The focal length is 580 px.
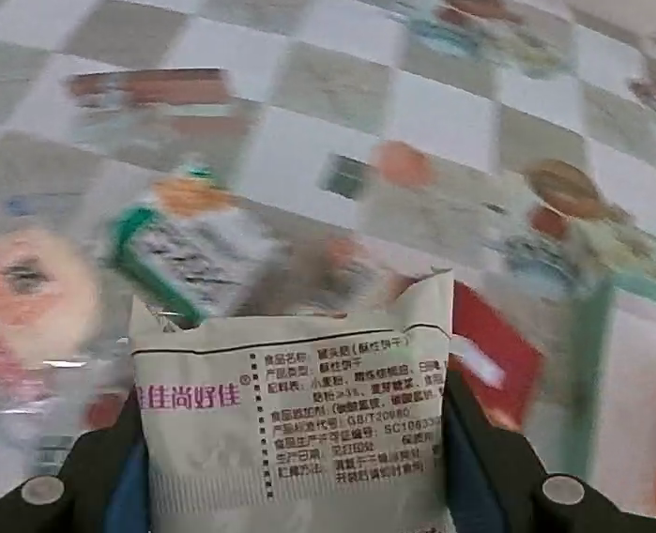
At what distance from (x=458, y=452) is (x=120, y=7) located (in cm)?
34.4

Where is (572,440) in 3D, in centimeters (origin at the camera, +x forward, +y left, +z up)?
(24.6, -11.5, -8.2)

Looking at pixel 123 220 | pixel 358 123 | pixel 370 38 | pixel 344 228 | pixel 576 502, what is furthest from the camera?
pixel 370 38

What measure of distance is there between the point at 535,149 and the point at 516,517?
29.8 centimetres

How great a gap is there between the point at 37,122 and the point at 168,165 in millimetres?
81

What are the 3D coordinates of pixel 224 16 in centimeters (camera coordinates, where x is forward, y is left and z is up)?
(33.9, 6.5, 15.9)

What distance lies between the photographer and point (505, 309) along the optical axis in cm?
27.7

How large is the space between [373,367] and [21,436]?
0.178 metres

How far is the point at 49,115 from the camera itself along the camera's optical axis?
0.919 feet

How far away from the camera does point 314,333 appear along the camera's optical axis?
0.103m

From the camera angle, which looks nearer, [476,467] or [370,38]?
[476,467]

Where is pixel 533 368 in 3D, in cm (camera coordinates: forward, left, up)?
(24.1, -9.1, -4.5)

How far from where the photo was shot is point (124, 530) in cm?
7.6

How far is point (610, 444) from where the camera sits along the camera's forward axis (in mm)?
251

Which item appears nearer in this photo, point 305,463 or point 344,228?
point 305,463

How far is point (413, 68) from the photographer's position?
0.345 m

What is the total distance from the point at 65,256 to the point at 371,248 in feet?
0.464

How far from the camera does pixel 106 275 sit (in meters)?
0.247

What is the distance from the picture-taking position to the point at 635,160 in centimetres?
34.9

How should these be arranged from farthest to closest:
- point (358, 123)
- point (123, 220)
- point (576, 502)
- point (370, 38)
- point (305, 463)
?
1. point (370, 38)
2. point (358, 123)
3. point (123, 220)
4. point (305, 463)
5. point (576, 502)

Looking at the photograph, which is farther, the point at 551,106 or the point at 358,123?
the point at 551,106

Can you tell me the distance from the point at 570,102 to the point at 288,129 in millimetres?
201

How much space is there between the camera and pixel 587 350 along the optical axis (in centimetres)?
26.4
